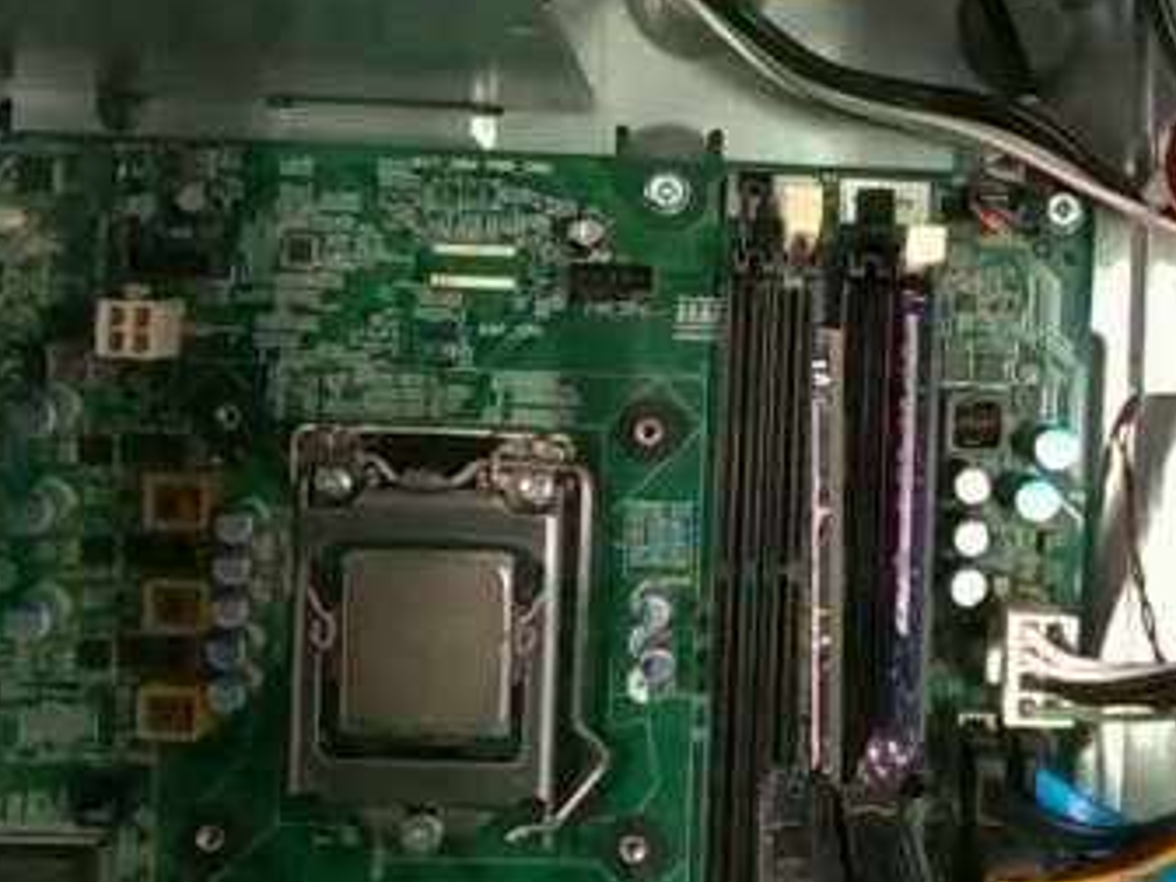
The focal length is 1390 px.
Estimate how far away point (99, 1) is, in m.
0.174
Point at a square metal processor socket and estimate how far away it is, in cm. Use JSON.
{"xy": [425, 614], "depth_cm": 24.2}
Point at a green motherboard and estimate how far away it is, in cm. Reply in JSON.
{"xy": [92, 414], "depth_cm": 24.6}
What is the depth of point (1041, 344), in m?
0.255
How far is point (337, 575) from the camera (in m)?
0.242
